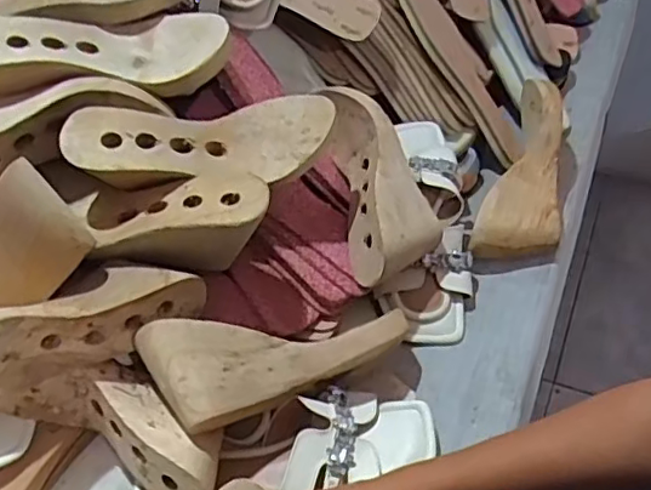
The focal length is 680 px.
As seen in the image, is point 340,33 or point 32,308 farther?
point 340,33

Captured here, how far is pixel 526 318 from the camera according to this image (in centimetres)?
65.0

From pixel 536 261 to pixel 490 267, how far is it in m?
0.046

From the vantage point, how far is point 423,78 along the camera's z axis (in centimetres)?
75.0

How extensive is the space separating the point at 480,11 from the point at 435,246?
0.327 metres

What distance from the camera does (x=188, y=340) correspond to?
53.4 centimetres

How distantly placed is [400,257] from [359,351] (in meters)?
0.100

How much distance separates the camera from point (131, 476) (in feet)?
1.843

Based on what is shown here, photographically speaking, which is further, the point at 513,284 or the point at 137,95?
the point at 513,284

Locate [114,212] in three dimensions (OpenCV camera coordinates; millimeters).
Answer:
(-186, -28, 603)

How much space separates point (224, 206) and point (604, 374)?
3.815ft

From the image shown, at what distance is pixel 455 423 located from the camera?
582 millimetres

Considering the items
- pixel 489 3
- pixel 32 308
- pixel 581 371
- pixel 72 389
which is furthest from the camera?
pixel 581 371

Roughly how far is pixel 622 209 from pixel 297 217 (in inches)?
50.00

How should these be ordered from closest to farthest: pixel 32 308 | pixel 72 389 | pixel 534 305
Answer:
pixel 32 308 → pixel 72 389 → pixel 534 305

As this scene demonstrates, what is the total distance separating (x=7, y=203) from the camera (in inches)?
19.83

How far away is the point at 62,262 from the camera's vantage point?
0.539 meters

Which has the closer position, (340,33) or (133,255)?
(133,255)

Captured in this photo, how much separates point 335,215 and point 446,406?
21.0cm

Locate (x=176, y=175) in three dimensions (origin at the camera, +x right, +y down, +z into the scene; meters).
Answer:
(-0.124, -0.058, 0.570)

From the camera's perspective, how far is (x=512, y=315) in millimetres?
652

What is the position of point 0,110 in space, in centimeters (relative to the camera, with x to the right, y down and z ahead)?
(-26.0, -10.7, 54.7)

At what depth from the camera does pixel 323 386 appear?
57.6cm
